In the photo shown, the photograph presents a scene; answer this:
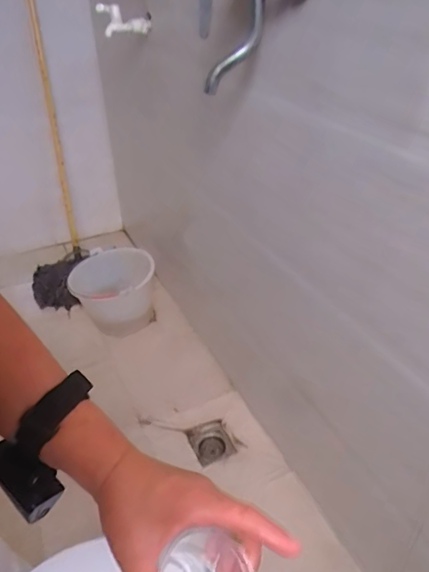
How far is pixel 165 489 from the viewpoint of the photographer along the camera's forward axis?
333 millimetres

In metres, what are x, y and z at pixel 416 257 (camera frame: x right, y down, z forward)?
(0.273, -0.039, 0.610)

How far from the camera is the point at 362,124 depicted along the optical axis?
58.1 cm

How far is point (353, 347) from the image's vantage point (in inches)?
31.08

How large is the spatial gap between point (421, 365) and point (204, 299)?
38.14 inches

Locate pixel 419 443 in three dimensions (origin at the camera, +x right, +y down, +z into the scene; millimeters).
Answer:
(317, 243, 702)

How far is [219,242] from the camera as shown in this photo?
142.3 centimetres

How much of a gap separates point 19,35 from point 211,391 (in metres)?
1.392

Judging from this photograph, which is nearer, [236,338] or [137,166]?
[236,338]

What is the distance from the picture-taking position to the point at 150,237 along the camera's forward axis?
6.105ft

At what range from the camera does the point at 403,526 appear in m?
0.783

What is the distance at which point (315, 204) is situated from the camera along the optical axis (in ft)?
2.506

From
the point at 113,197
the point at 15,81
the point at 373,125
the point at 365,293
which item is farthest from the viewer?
the point at 113,197

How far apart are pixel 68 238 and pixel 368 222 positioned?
1.475 m

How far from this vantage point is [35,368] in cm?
36.0

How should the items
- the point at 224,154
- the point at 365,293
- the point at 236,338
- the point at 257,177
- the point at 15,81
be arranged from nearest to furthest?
the point at 365,293
the point at 257,177
the point at 224,154
the point at 236,338
the point at 15,81

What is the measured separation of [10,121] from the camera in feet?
5.657

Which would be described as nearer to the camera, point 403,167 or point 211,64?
point 403,167

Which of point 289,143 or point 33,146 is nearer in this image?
point 289,143

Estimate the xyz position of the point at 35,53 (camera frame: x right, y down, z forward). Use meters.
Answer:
(-0.650, -0.848, 1.632)

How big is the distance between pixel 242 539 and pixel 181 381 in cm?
112.1

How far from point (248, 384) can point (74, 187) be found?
125.2 cm

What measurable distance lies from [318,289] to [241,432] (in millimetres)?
590
